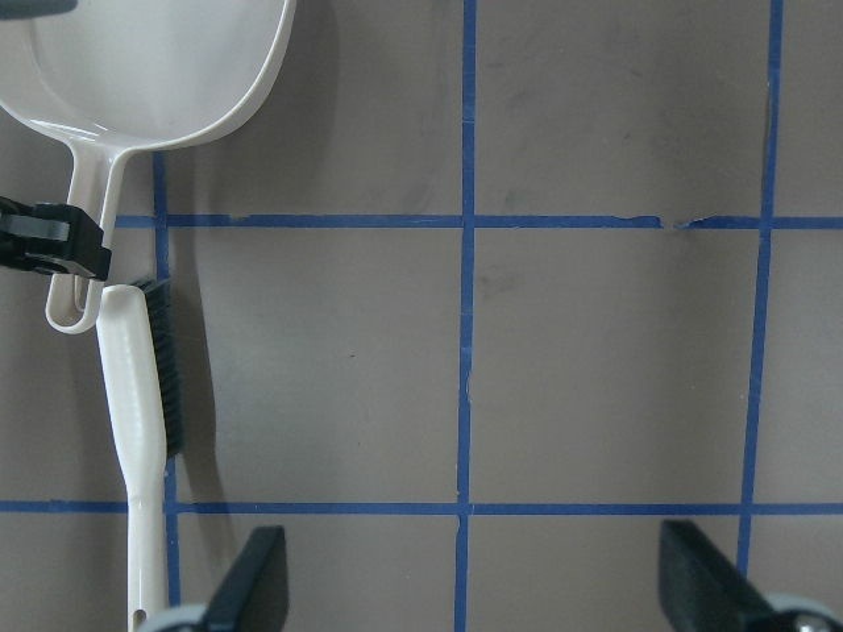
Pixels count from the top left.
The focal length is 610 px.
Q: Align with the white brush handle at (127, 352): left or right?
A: left
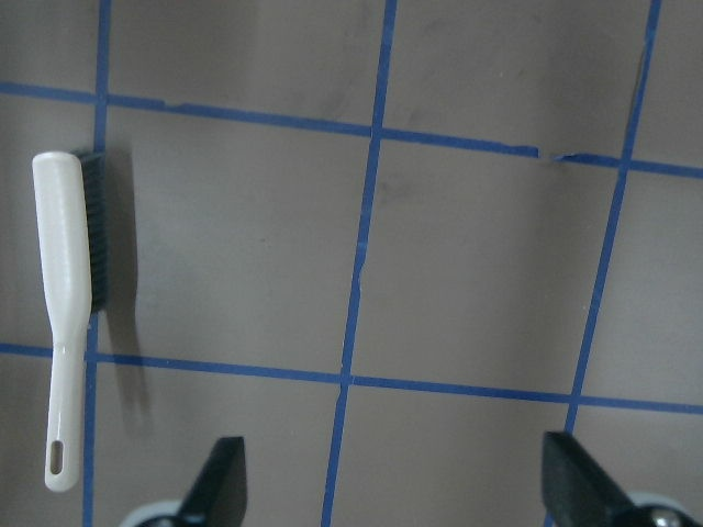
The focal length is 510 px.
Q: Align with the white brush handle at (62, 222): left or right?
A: left
